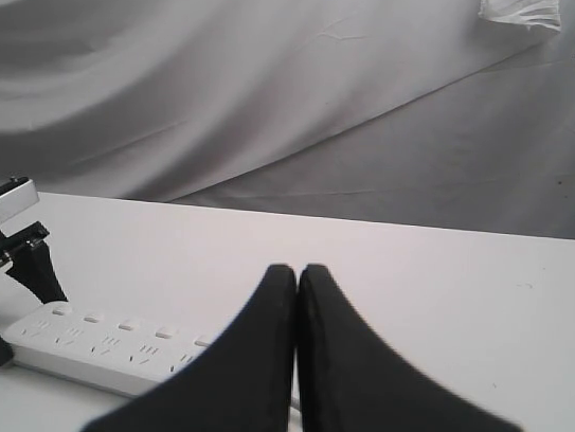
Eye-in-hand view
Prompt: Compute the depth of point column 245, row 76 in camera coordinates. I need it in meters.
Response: 1.316m.

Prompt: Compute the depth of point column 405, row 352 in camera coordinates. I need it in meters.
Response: 0.486m.

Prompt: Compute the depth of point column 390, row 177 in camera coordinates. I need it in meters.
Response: 1.296m.

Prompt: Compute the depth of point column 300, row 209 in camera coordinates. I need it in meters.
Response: 1.435m.

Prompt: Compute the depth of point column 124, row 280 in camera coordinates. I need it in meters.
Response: 0.638m.

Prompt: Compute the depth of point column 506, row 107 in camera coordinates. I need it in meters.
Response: 1.120m.

